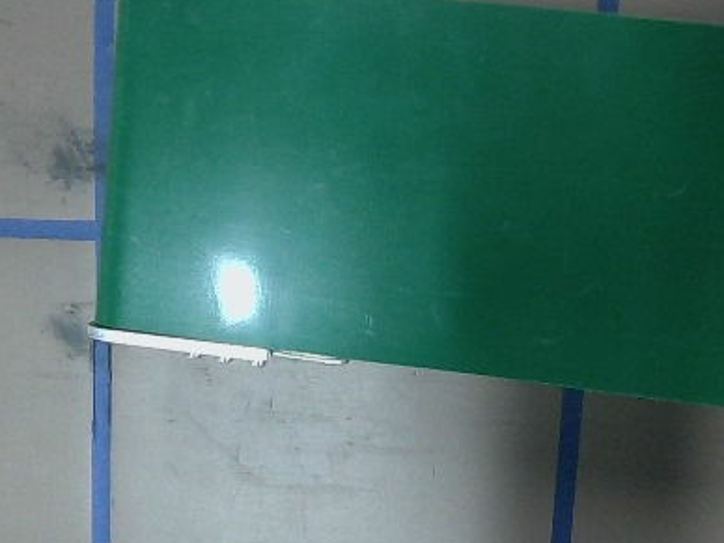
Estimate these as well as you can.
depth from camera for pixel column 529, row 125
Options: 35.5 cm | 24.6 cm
35.5 cm
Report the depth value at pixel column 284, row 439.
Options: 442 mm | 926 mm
442 mm
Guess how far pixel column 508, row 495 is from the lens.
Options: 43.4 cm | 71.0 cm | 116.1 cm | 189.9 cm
43.4 cm
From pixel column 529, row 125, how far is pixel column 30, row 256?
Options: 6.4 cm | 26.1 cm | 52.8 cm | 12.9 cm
26.1 cm
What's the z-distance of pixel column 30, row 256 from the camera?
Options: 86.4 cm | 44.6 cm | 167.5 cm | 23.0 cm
44.6 cm
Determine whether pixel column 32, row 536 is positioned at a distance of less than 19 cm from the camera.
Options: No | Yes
No
